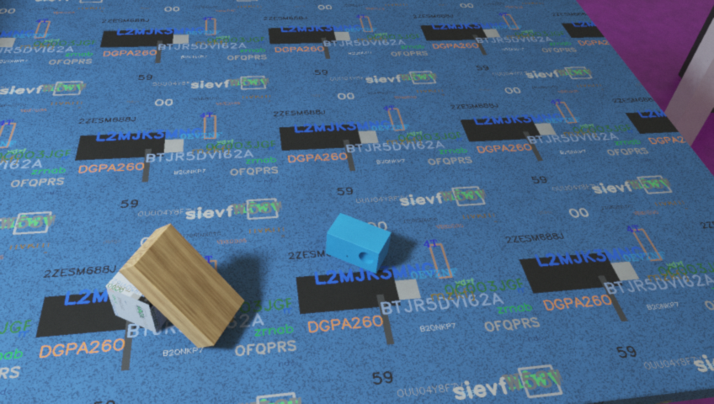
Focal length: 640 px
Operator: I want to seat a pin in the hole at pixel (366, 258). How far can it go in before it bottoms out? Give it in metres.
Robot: approximately 0.007 metres
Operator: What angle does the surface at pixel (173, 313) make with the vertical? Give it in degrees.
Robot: approximately 0 deg
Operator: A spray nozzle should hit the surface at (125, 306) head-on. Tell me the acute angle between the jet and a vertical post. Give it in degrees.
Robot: approximately 90 deg
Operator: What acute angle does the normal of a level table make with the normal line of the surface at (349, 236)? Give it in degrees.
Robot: approximately 1 deg
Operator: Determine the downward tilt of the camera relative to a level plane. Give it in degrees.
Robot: approximately 45 deg
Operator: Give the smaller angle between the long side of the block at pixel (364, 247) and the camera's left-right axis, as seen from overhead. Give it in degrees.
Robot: approximately 24 deg
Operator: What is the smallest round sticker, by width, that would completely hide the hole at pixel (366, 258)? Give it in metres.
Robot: approximately 0.021 metres
